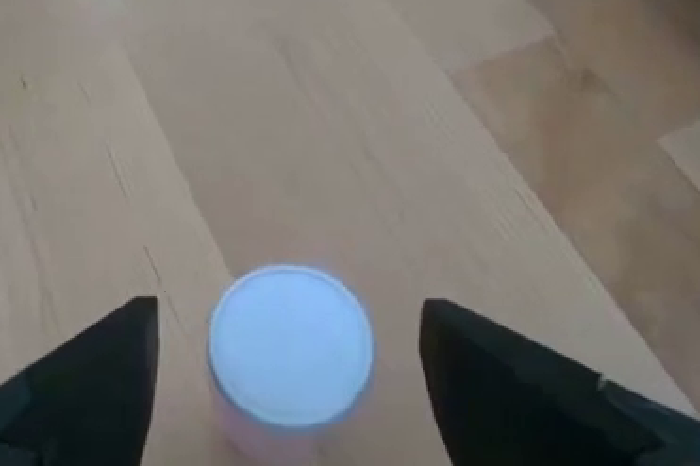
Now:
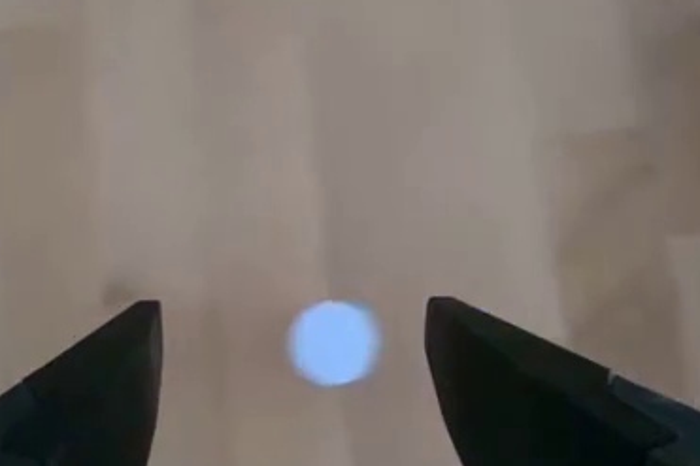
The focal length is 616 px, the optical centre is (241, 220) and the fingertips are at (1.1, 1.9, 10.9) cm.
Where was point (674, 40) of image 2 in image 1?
out of view
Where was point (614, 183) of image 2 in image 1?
[556, 97]
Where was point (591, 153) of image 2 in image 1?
[512, 73]
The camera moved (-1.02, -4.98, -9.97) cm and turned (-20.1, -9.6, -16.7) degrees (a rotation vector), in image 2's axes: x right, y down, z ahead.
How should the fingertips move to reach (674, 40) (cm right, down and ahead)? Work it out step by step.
Match in image 1: out of view, so can't triangulate
Depth ≈ 26.3 cm
Right of the camera ≈ 18.8 cm
Down from the camera ≈ -7.8 cm
Offset = (right, down, depth) − fingertips = (18.8, -7.8, 26.3) − (1.1, 1.9, 10.9) = (17.7, -9.7, 15.4) cm
Between the fingers? no
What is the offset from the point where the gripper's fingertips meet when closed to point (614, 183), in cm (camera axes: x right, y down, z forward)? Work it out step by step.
Match in image 1: (556, 97)
Lens distortion: small
Without the rotation = (556, 97) rotated by (20.1, 9.6, 16.7) degrees = (816, -39)
Shift in y = -39 − 183 = -222 px
Pixels from centre = -39 − 220 = -259 px
Depth = (focal length × move down − pixels from centre × move ahead) / shift = (616 × (-4.98) − (-259) × (-9.97)) / (-222) = (-3067.68 − 2582.23) / (-222) = -5649.91 / (-222) = 25.5 cm
Right of the camera ≈ 15.6 cm
Down from the camera ≈ -1.5 cm
Offset = (right, down, depth) − fingertips = (15.6, -1.5, 25.5) − (1.1, 1.9, 10.9) = (14.5, -3.4, 14.6) cm
Between the fingers? no
